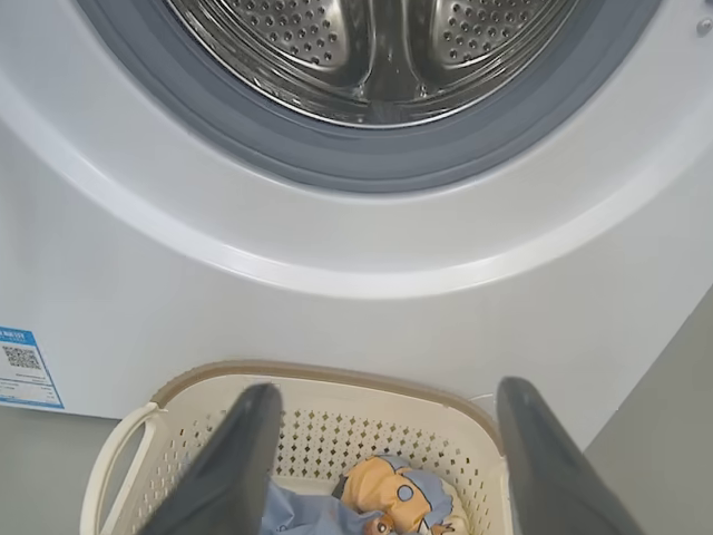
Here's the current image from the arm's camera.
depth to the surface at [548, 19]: 32.0cm
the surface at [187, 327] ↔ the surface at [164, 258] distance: 6.6cm
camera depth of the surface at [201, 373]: 42.3cm
